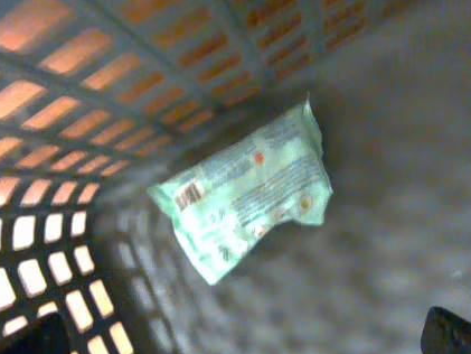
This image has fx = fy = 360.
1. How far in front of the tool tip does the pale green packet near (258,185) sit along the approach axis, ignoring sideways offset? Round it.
5in.
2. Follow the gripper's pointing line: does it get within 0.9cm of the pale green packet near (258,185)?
No.
